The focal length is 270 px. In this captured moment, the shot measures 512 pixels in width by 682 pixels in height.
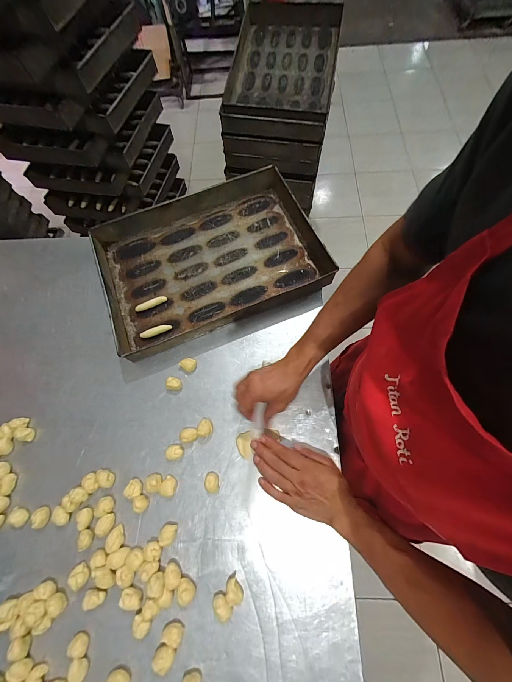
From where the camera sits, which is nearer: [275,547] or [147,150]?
[275,547]

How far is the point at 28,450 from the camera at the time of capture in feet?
1.775

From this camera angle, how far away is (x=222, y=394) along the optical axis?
0.566 metres

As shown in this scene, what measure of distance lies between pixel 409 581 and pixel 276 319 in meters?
0.476

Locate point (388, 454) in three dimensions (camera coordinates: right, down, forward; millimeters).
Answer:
(144, 123, 291)

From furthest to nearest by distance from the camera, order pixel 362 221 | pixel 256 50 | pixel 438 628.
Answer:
1. pixel 362 221
2. pixel 256 50
3. pixel 438 628

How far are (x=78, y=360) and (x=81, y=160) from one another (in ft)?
2.214

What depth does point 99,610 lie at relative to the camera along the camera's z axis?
45.8 centimetres

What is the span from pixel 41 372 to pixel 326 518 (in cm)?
65.7

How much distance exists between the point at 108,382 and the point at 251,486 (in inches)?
14.62

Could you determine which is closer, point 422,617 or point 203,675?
point 422,617

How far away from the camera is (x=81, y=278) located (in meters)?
0.707

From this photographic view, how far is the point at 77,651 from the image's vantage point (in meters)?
0.426

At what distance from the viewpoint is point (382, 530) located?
0.382 meters

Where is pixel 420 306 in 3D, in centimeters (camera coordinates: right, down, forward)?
(16.2, -3.4, 26.3)

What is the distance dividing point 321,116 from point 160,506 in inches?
45.83

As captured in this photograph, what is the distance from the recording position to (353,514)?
41.4 centimetres

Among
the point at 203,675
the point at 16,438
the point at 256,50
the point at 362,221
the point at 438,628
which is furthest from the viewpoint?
the point at 362,221

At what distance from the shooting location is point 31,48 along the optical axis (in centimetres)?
65.5

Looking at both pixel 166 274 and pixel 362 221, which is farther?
pixel 362 221

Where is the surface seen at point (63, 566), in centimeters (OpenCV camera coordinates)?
(-34.5, 40.4, 48.0)

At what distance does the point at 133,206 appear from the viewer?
3.577ft

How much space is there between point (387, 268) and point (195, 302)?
0.418 meters
